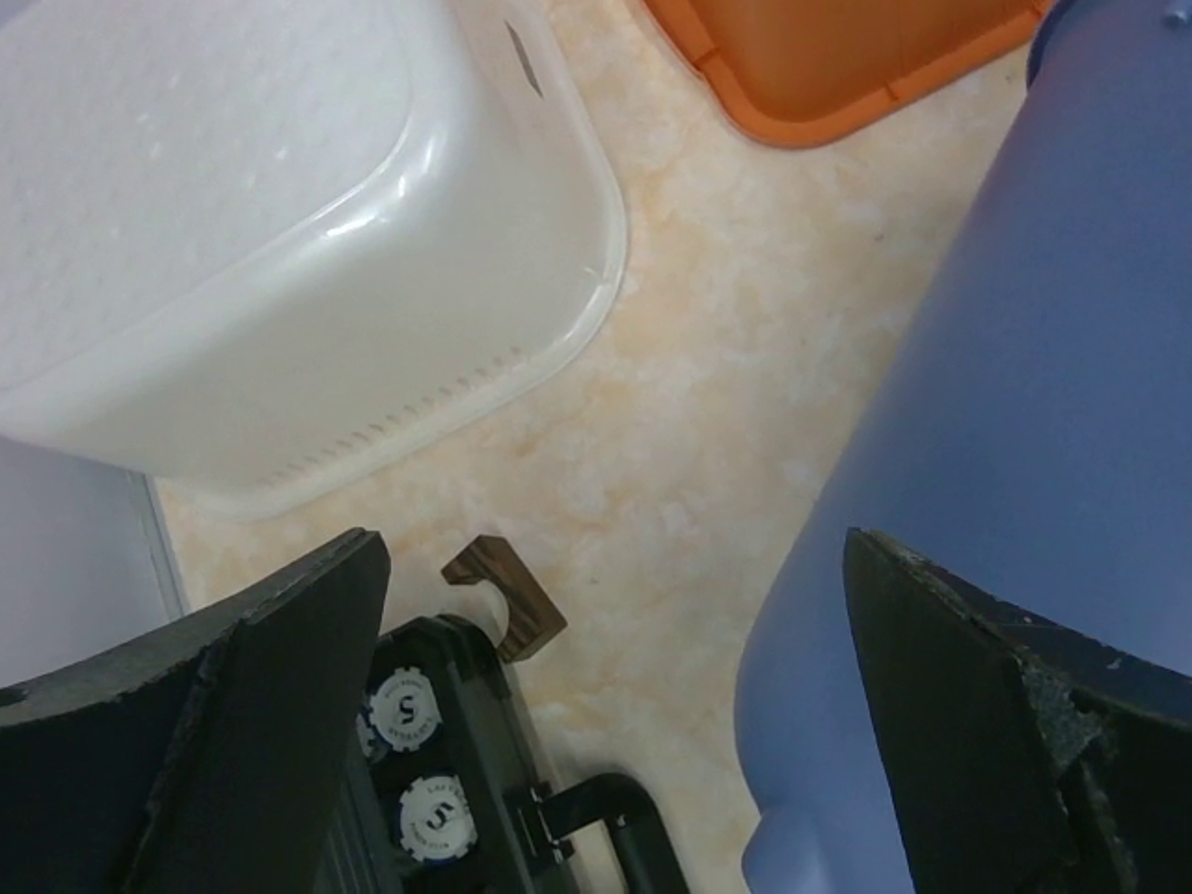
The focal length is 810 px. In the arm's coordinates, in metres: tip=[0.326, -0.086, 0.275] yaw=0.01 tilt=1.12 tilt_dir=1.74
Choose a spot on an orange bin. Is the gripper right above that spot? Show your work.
Orange bin: pixel (814, 66)
Where the gripper would land: (783, 598)
Gap right in the picture ≈ 0.033 m
Gap up in the picture ≈ 0.249 m
Picture right, in the arm's axes = (cos(yaw), sin(yaw)) = (cos(0.01), sin(0.01)) = (1.000, 0.010)
Picture up, in the arm's axes = (-sin(yaw), cos(yaw)) = (-0.010, 1.000)
Move = gap right · picture right + gap up · picture up = 0.033 · (1.000, 0.010) + 0.249 · (-0.010, 1.000) = (0.031, 0.249) m
New position = tip + move = (0.326, -0.086) + (0.031, 0.249) = (0.357, 0.163) m
Length of the move = √(0.031² + 0.249²) = 0.251 m
Lined up (within 0.02 m)? 0.251 ≥ 0.02, so no
